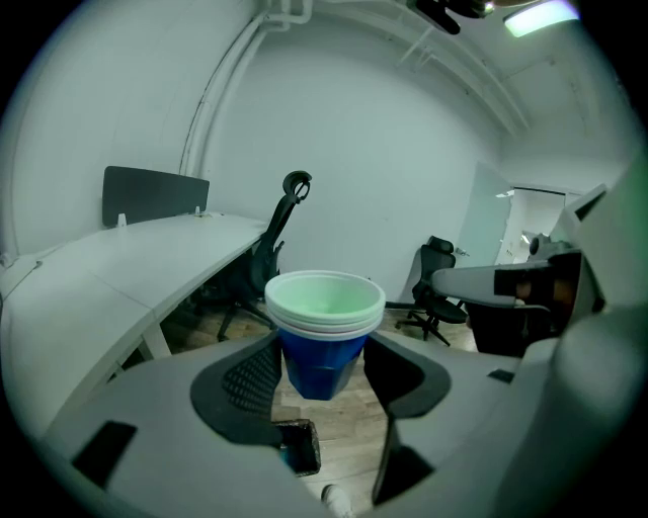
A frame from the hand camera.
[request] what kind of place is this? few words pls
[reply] an office room with desks
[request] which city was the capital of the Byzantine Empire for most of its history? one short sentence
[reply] Constantinople was its capital for most of its history.
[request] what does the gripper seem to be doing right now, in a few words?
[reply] carrying a stack of cups
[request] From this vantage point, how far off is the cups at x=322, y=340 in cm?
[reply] 6.2 cm.
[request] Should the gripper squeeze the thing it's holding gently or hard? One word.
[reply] Gently
